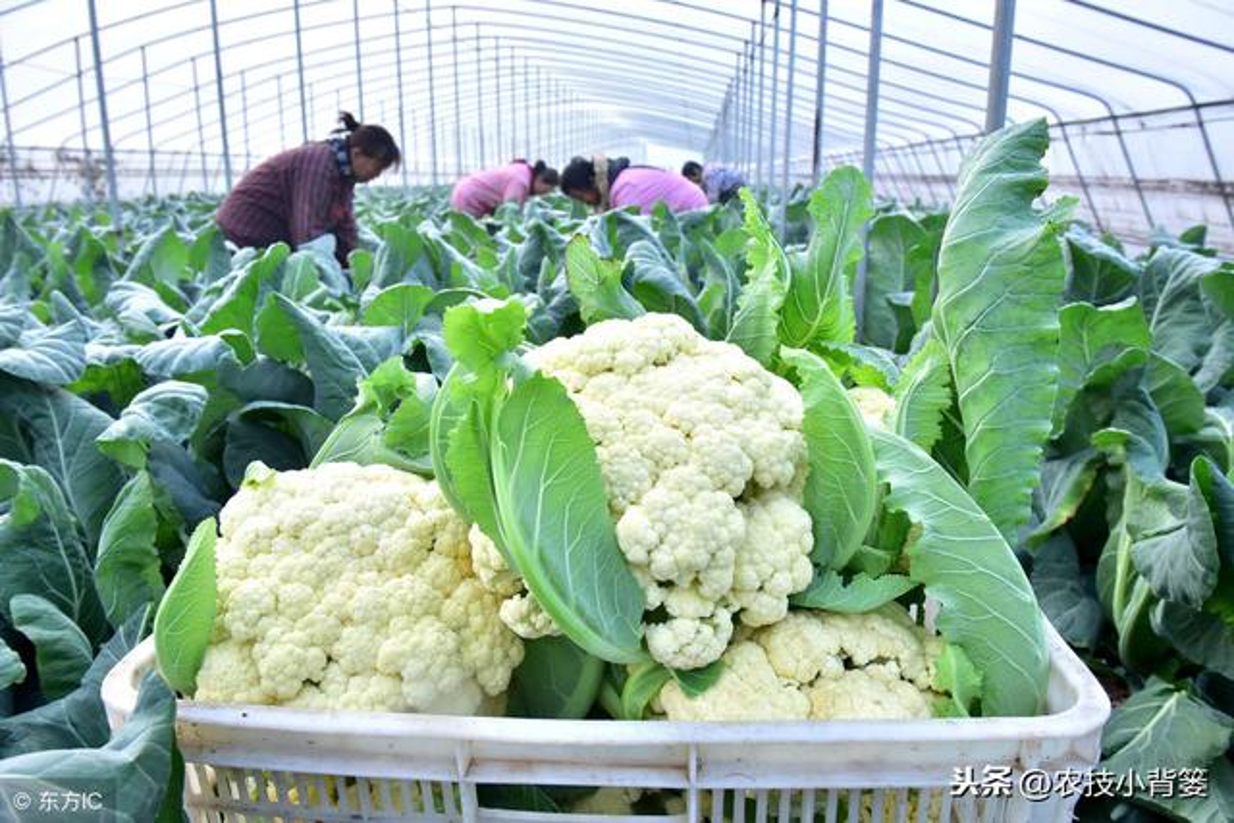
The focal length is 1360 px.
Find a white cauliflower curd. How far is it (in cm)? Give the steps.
Position in the image: (353, 598)
Opposite edges: (218, 556), (519, 652)
Size in pixels = sqrt((519 - 218)^2 + (652 - 556)^2) = 316 px
Real size: about 19.1 cm
Depth = focal length * real size / size in pixels = 1360 * 19.1 / 316 = 82.2 cm
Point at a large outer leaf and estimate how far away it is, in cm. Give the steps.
Position in the image: (1003, 317)
Opposite edges: (1003, 132), (1007, 536)
Size in pixels = sqrt((1007 - 1003)^2 + (536 - 132)^2) = 404 px
Real size: about 24.9 cm
Depth = focal length * real size / size in pixels = 1360 * 24.9 / 404 = 83.8 cm
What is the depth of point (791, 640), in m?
0.79
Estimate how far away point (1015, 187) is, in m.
0.83
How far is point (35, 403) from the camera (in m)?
1.12
